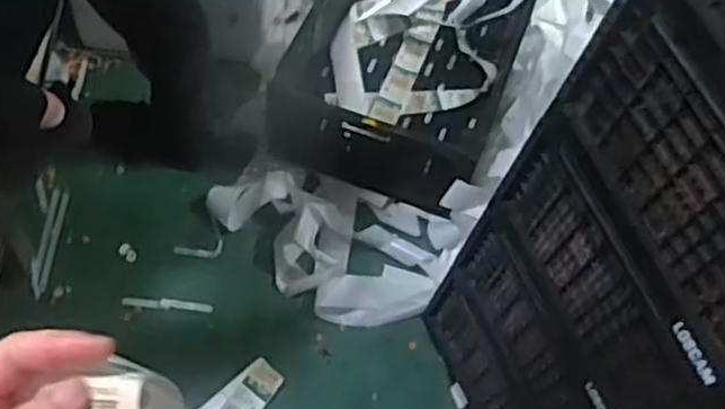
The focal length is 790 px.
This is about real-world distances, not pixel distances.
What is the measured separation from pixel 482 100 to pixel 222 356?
0.738 metres

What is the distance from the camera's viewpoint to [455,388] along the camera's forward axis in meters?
1.418

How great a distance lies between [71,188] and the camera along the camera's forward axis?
56.77 inches

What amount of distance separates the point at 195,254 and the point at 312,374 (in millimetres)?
309

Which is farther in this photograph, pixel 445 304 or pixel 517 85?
pixel 517 85

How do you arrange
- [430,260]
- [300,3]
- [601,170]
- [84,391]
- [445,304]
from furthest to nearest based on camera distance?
[300,3]
[430,260]
[445,304]
[601,170]
[84,391]

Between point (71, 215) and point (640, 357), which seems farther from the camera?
point (71, 215)

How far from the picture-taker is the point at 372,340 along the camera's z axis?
56.67 inches

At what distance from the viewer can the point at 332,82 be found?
1.636 meters

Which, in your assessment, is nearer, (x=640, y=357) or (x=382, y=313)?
(x=640, y=357)

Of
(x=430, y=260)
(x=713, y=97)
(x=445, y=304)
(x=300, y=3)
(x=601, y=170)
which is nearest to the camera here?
(x=713, y=97)

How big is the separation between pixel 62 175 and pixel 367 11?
0.727 meters

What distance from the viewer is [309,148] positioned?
1549mm

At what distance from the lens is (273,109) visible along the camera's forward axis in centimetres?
151.3

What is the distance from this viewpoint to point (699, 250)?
75.1 cm

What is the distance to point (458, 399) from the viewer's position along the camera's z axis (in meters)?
1.404

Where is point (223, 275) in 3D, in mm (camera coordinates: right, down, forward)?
(-257, 131, 1446)

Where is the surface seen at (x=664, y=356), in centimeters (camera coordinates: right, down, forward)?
(30.7, 15.5, 84.2)

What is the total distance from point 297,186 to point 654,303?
2.638ft

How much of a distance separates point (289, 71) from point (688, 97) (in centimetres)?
90.9

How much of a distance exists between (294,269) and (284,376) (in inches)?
7.65

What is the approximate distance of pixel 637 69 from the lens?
756mm

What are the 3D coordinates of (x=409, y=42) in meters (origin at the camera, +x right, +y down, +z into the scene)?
(0.100, -0.351, 1.715)
